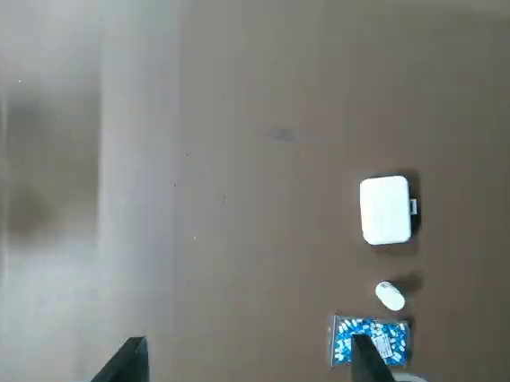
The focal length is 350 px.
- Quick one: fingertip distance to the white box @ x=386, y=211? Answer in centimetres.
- Approx. 44.4 cm
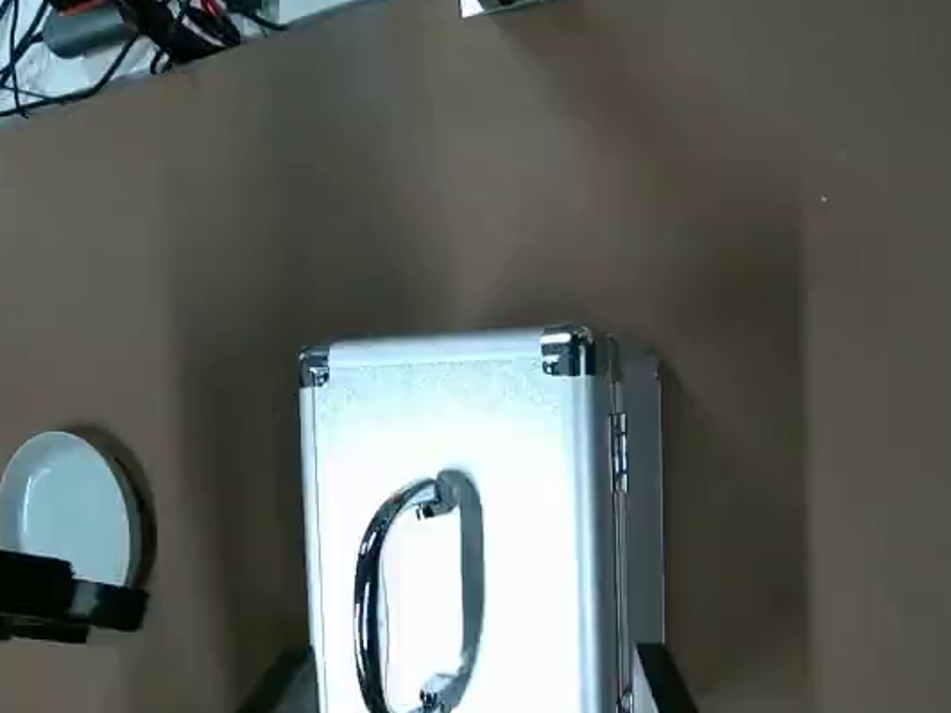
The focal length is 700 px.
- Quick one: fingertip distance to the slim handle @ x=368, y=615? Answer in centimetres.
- Approx. 13.9 cm
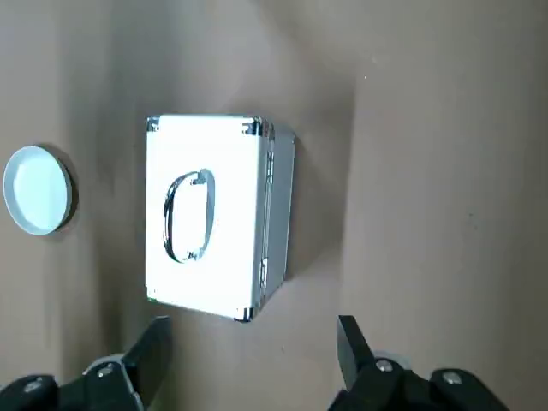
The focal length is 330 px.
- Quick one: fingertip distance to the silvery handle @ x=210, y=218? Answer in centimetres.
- Approx. 25.6 cm
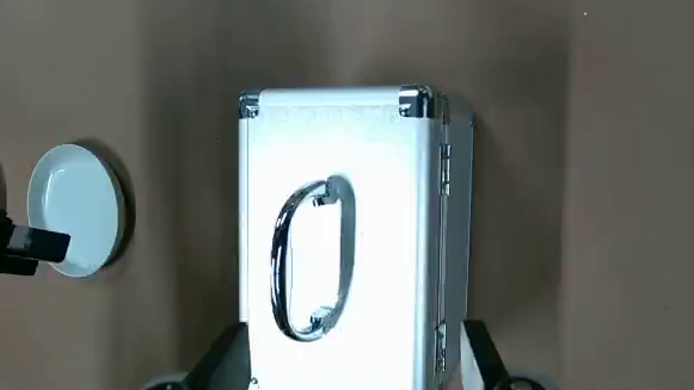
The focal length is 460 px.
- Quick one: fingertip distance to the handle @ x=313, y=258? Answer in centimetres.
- Approx. 18.4 cm
